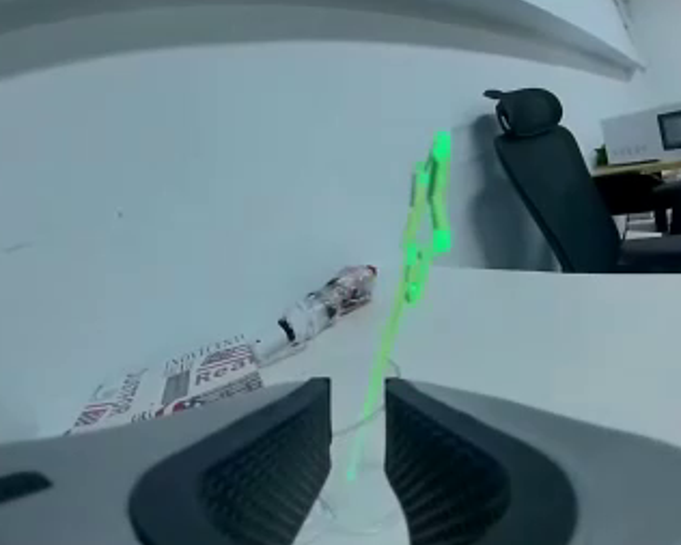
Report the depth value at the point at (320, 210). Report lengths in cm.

That's 65.8 cm.

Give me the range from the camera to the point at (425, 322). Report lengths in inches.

Approximately 18.7 in.

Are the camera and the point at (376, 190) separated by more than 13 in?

yes

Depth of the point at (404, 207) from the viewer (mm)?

The camera is 769 mm from the point at (404, 207).

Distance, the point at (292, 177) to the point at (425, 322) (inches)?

roughly 14.8 in

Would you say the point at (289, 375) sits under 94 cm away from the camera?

yes

